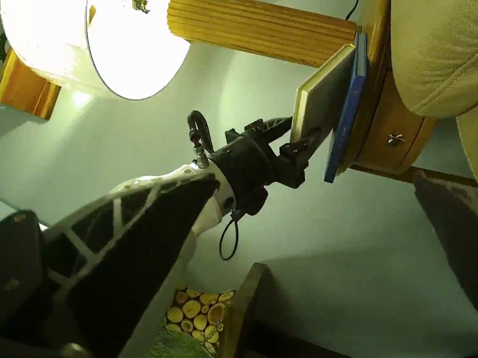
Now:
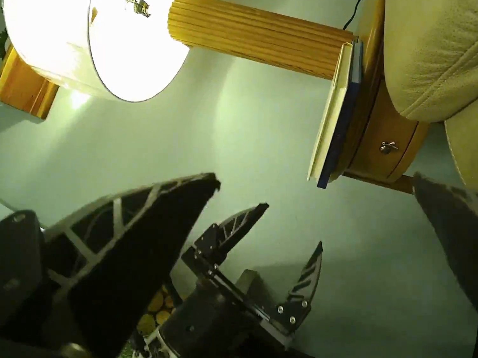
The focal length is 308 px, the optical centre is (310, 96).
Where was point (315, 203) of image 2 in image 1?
[323, 196]
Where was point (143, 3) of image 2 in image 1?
[141, 0]
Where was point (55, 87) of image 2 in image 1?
[57, 88]
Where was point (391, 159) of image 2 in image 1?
[399, 151]
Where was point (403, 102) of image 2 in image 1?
[413, 99]
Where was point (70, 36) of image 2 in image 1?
[68, 37]
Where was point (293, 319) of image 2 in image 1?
moved
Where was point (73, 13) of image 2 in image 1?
[70, 12]
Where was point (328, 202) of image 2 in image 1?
[336, 195]
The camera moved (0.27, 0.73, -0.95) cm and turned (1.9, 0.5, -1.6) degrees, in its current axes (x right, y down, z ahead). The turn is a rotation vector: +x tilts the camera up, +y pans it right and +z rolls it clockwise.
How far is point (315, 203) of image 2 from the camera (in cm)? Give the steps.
Match in image 1: (323, 196)
Lens distortion: small
Corrected for the turn = (323, 196) rotated by (-1.9, -0.5, 1.6) degrees = (317, 208)
Parallax in y = 208 - 203 = 5 px, too small to triangulate
Depth by eye: about 93.7 cm
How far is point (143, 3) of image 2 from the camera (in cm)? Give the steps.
Match in image 1: (141, 0)
Lens distortion: too large to triangulate
Depth by eye: about 71.5 cm
